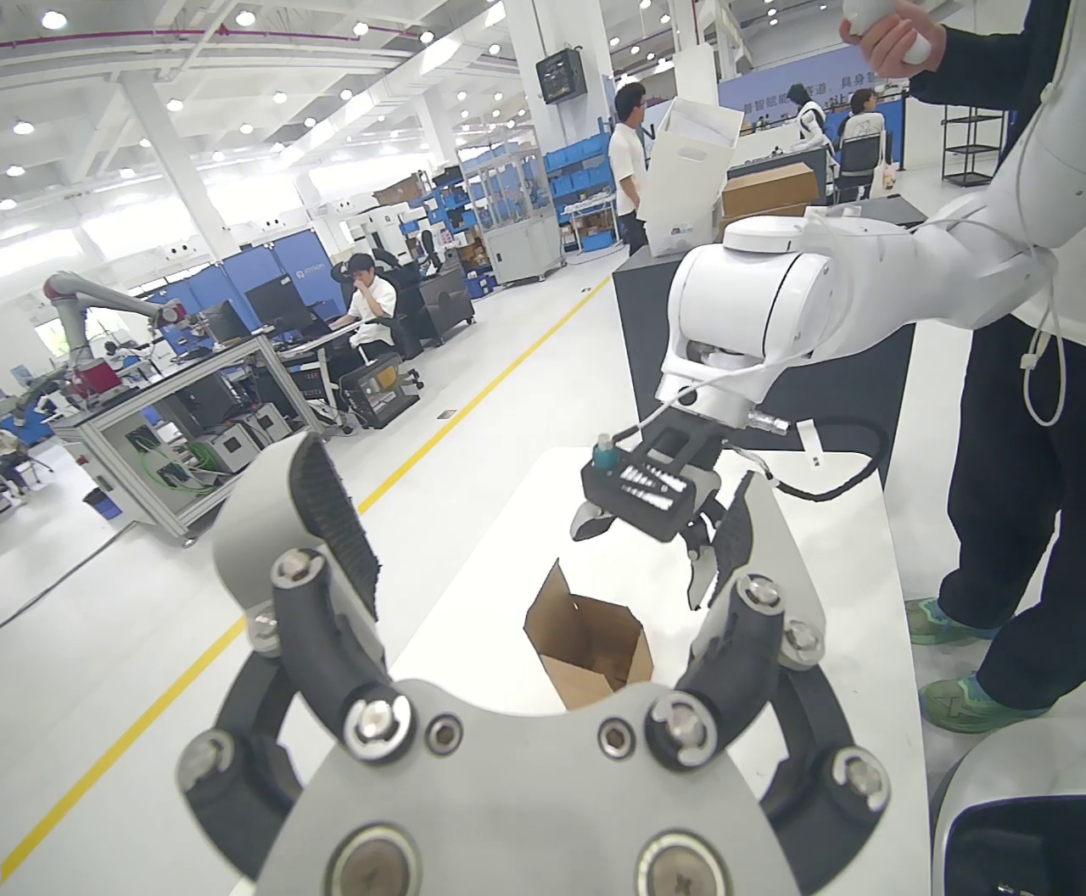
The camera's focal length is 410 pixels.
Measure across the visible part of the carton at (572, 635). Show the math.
True size ≈ 10.4 cm
Edge pixels: (537, 654), (627, 607)
Size in pixels = √((627 − 537)² + (654 − 607)²) = 102 px
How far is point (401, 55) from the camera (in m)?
5.435
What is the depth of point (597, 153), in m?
5.877
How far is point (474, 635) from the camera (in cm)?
57.6
